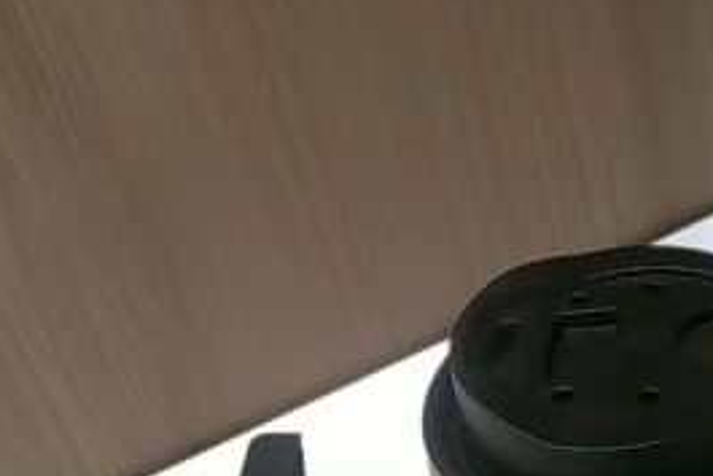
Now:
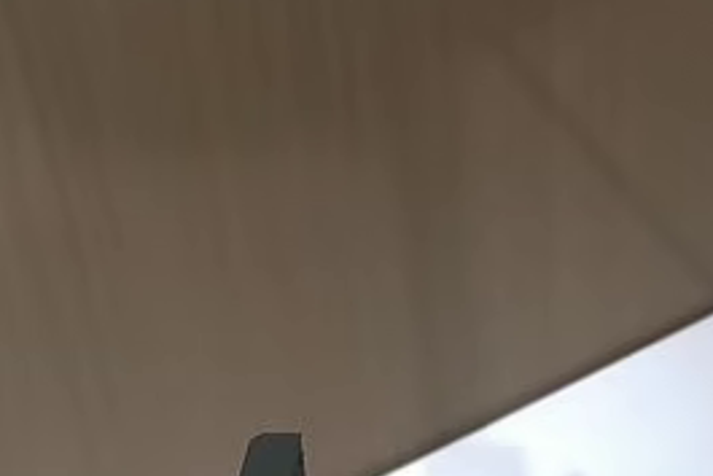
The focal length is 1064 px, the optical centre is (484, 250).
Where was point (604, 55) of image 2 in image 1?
out of view
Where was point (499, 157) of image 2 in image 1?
out of view
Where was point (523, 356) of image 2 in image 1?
out of view
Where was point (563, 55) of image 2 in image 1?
out of view
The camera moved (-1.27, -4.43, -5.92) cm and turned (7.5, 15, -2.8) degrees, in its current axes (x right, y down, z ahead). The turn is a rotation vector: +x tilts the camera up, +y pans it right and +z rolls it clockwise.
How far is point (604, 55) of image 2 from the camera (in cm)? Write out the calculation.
Same point in image 1: out of view, so can't triangulate
Depth ≈ 50.0 cm
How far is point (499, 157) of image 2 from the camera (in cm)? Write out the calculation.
Same point in image 1: out of view, so can't triangulate
Depth ≈ 48.0 cm
